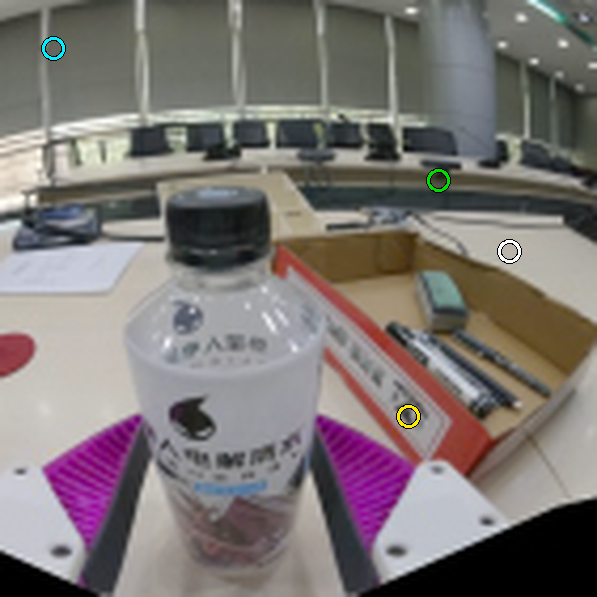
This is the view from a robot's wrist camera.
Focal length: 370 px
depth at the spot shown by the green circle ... 1.95 metres
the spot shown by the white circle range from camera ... 0.66 metres
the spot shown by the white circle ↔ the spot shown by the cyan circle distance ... 5.57 metres
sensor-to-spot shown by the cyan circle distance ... 3.29 metres
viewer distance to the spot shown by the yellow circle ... 0.25 metres
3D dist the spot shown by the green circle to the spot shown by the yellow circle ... 2.00 metres
